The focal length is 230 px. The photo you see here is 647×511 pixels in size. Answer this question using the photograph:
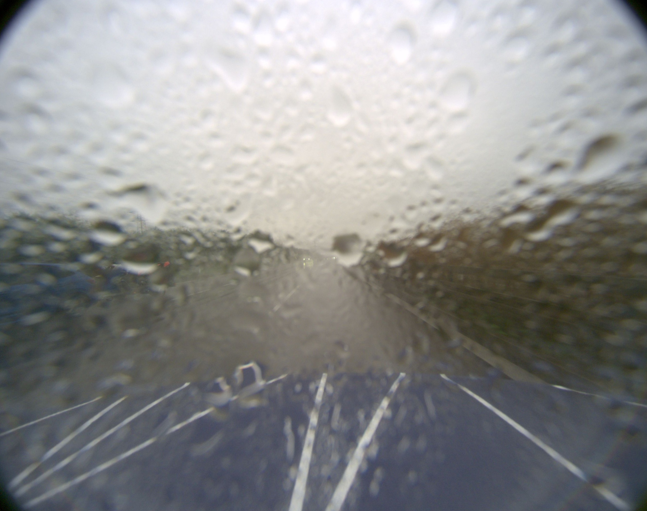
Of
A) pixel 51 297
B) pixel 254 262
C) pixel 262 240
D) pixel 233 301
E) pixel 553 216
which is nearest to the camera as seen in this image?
pixel 553 216

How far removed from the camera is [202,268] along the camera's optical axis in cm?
3051

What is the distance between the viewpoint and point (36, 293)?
5.49m

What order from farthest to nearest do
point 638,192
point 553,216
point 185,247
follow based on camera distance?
point 185,247, point 553,216, point 638,192

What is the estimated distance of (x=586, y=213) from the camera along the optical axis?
3563 mm

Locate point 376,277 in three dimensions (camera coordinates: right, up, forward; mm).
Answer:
(3252, -1387, 14067)

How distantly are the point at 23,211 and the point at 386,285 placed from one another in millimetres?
24860

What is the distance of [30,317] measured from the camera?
17.4 ft

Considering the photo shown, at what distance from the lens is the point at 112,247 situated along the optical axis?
72.1 feet

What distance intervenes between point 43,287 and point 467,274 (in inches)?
404

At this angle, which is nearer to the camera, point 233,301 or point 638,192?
point 638,192

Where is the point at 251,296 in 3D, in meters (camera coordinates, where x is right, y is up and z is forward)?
(-3.10, -1.75, 9.85)

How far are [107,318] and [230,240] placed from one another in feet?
122

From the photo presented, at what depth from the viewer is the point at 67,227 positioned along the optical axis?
17154 mm

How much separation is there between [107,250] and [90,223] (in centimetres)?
270

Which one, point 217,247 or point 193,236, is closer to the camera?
point 193,236

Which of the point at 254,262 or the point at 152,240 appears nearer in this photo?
the point at 152,240

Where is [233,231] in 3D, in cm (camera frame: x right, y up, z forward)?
(-1668, 442, 4252)

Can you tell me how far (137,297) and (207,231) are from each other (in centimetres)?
3163

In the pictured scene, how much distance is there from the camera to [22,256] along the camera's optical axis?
14.2m

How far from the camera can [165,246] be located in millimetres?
28623

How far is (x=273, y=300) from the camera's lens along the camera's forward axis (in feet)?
28.8

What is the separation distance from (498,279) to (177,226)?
3533 centimetres
